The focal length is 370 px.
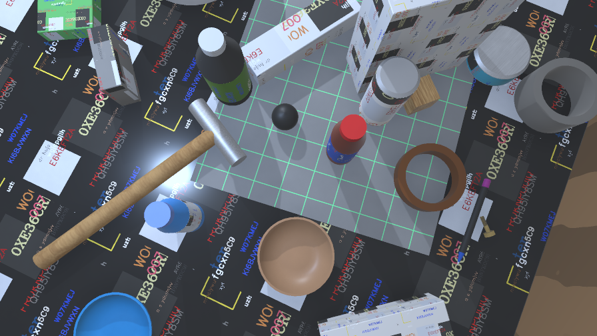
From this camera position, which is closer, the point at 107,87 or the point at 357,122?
the point at 357,122

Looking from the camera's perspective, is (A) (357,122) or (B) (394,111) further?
(B) (394,111)

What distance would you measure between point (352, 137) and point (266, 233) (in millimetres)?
188

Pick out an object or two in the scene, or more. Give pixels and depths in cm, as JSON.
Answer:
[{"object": "bowl", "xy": [296, 256], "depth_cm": 53.9}, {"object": "can", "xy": [389, 90], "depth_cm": 44.1}, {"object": "pen", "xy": [473, 219], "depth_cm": 54.3}, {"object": "bottle", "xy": [174, 216], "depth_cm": 43.6}]

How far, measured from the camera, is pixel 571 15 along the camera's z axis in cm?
60.2

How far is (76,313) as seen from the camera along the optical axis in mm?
530

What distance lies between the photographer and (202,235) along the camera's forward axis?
1.795ft

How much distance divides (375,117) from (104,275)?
0.448 m

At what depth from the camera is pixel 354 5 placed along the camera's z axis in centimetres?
55.9

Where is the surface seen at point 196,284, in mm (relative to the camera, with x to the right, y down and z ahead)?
(-146, 166, 536)

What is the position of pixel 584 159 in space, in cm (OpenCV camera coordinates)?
(66.8, -2.1, 87.6)

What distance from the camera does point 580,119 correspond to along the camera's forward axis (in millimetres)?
526

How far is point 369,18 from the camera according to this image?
0.432 metres

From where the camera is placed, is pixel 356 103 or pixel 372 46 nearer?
pixel 372 46

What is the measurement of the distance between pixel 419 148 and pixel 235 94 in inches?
10.85

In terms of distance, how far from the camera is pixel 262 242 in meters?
0.520

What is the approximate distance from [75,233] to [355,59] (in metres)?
0.463

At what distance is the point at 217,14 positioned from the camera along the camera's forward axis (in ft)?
1.973
